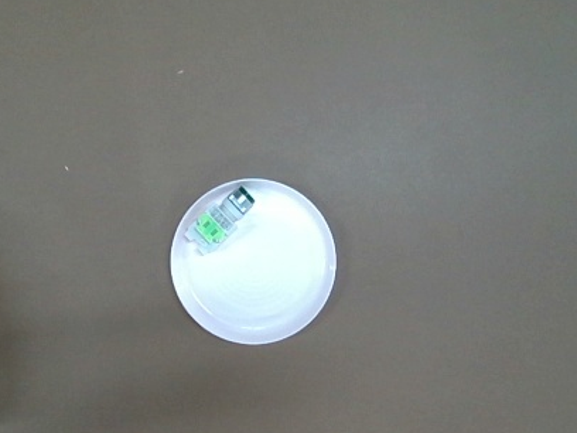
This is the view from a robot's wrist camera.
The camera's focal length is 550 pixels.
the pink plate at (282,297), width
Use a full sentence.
The estimated width of the pink plate at (282,297) is 0.187 m.
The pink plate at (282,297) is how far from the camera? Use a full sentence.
The pink plate at (282,297) appears at a camera distance of 0.627 m.
